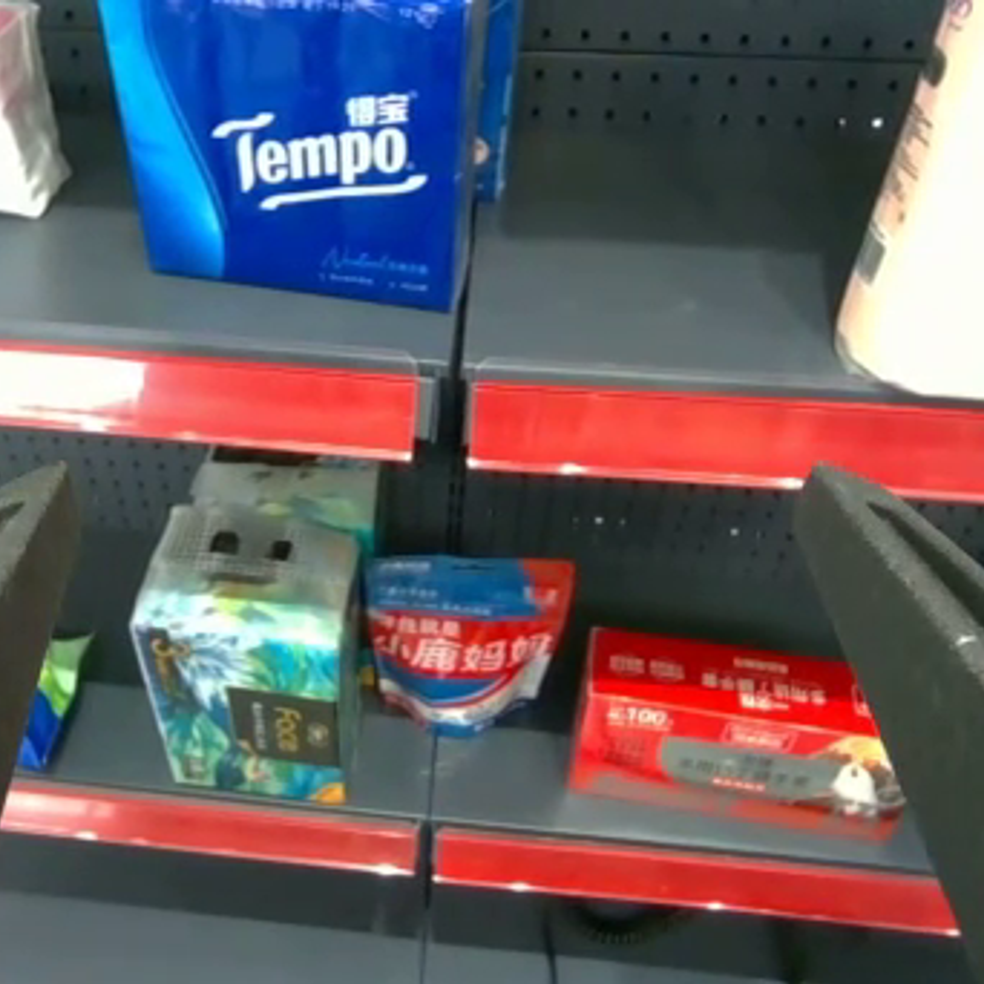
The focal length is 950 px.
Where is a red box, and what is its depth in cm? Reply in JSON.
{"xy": [729, 732], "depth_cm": 64.6}
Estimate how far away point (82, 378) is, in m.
0.441
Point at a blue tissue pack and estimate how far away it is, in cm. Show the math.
Position in the image: (294, 99)
Endpoints: (130, 155), (473, 155)
Size in pixels = 473 - 130 = 343 px
Actual size ≈ 16.0 cm
Distance = focal length * actual size / size in pixels = 950 * 16.0 / 343 = 44.3 cm
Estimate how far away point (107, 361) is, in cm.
43.7
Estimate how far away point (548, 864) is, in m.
0.688
